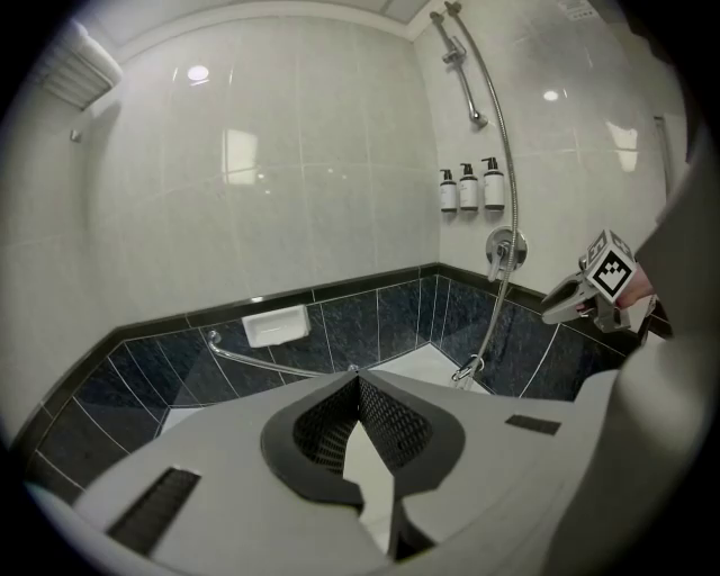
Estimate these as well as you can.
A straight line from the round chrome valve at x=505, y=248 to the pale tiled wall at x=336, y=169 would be fifty-nine centimetres long.
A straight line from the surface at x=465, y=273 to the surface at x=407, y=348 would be forty-nine centimetres long.
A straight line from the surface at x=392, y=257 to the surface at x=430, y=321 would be forty-five centimetres long.
